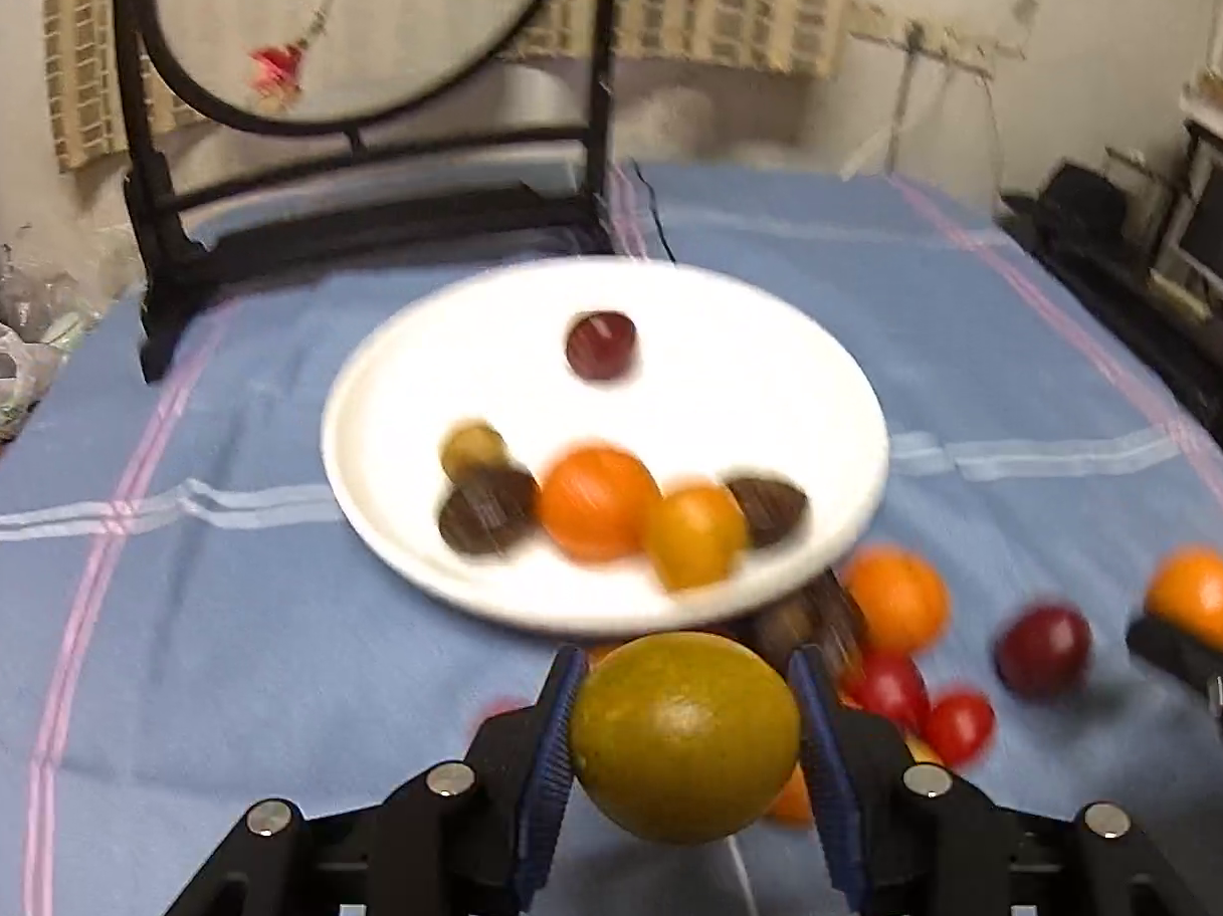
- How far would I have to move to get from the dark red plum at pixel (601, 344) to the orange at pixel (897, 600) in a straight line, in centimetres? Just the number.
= 18.6
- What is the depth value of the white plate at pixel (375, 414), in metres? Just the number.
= 0.267
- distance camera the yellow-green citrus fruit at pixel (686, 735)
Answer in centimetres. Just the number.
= 8.9
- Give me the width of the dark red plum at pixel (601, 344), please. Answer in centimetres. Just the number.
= 3.6
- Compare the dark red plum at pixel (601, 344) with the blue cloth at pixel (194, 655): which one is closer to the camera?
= blue cloth
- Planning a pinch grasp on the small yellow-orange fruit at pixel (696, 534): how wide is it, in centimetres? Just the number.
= 3.5
